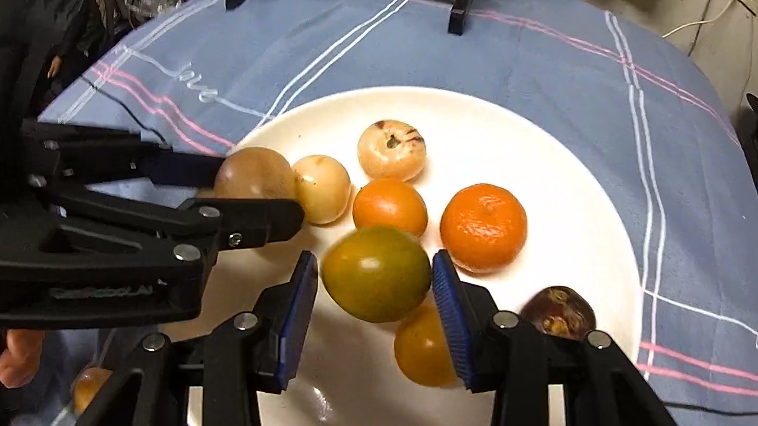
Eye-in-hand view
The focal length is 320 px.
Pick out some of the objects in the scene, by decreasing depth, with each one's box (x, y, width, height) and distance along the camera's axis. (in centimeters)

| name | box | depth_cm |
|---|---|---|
| pale yellow fruit | [293, 155, 58, 70] | 16.6 |
| small orange fruit | [353, 178, 75, 59] | 15.6 |
| small orange fruit | [440, 184, 88, 89] | 14.4 |
| small orange fruit | [394, 304, 63, 83] | 11.7 |

